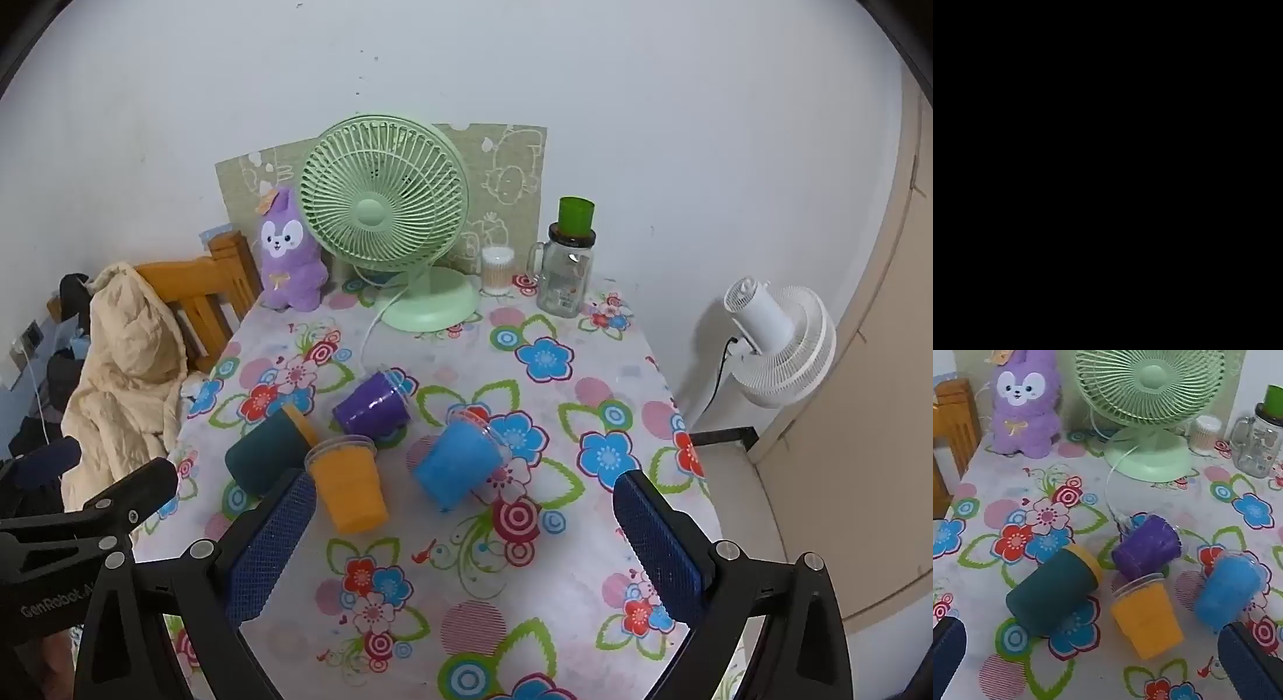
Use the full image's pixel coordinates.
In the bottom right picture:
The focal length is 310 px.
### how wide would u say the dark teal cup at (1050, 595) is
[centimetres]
About 6.5 centimetres across.

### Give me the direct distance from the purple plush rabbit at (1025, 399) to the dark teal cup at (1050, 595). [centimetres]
It's about 35.6 centimetres.

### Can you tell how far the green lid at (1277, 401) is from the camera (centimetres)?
43.9 centimetres, roughly.

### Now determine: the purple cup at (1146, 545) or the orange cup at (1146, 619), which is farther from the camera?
The farther one is the purple cup.

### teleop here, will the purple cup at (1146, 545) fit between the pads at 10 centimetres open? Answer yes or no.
yes

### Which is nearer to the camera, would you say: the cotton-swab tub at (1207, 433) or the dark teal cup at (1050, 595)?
Going with the dark teal cup.

